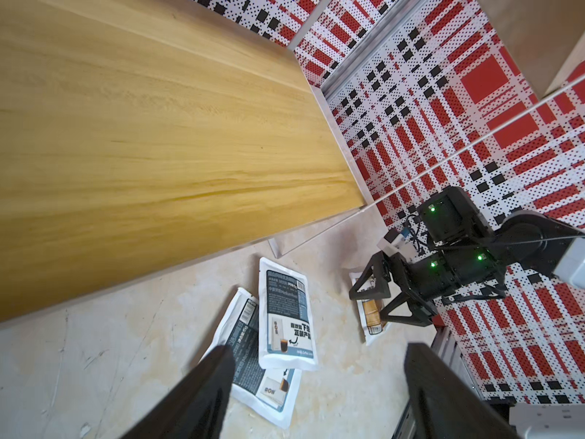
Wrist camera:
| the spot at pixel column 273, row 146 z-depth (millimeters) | 202 |
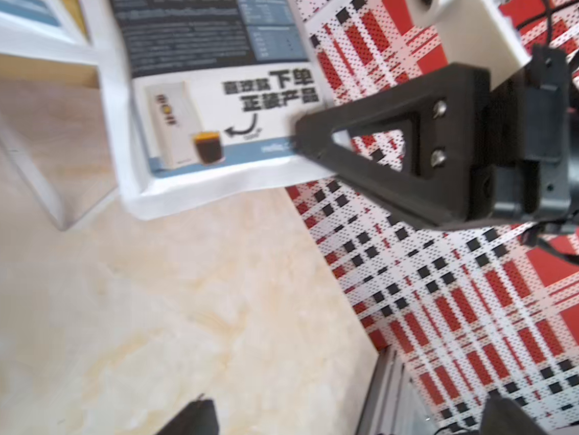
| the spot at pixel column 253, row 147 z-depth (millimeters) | 154 |
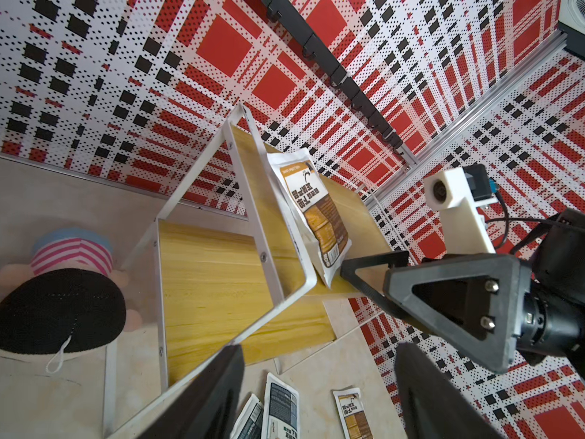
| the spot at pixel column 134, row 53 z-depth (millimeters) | 416 |
